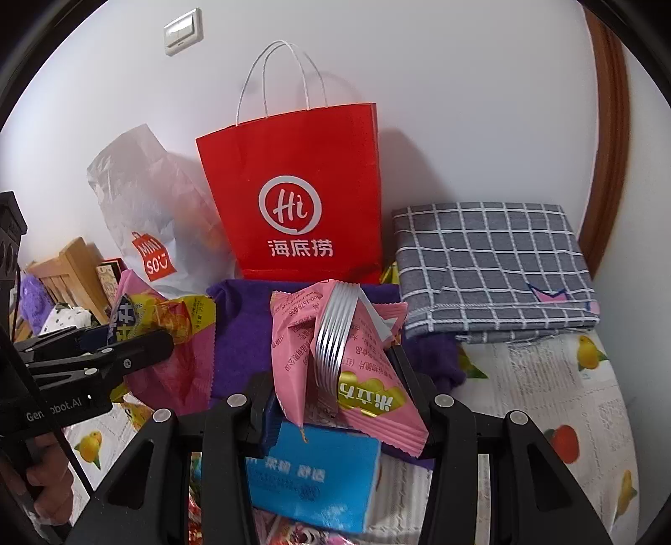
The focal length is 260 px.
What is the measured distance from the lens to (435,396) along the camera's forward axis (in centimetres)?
7.8

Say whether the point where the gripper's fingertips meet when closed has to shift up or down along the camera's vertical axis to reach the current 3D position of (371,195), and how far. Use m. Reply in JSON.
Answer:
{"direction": "up", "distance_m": 0.144}

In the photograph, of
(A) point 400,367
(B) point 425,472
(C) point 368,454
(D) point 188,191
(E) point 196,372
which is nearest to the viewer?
(A) point 400,367

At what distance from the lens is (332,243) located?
34.3 cm

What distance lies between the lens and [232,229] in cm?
35.1

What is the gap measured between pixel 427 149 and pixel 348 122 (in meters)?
0.184

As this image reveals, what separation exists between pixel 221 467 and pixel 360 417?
45mm

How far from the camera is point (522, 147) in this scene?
31.7 centimetres

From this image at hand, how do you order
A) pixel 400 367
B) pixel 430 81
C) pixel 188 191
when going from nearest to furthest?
pixel 400 367, pixel 430 81, pixel 188 191

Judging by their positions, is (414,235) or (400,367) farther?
(414,235)

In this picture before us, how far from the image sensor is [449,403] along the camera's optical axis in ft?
0.238

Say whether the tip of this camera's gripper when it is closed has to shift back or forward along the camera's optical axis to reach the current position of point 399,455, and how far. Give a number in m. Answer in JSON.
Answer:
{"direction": "forward", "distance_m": 0.077}

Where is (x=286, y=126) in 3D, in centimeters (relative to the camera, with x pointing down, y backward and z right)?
(-17.9, -24.6, -6.1)

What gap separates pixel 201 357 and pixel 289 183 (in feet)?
0.736

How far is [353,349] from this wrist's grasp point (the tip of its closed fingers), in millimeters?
53

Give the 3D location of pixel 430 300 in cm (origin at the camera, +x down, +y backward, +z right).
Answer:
(1.8, -29.7, 10.8)

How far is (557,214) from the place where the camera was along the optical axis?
33.4 cm

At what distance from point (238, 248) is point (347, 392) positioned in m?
0.350

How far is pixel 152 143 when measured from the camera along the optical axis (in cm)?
27.5

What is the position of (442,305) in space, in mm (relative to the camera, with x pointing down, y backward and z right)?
(25, -289, 121)

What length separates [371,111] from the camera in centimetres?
23.0

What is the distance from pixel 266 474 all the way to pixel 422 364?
0.673 feet

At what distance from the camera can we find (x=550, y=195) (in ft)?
1.161

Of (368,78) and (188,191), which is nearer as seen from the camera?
(368,78)

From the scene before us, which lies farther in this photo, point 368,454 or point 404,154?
point 404,154

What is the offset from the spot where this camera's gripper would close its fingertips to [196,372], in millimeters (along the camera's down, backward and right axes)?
(22, -17, -98)

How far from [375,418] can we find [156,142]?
45.4 centimetres
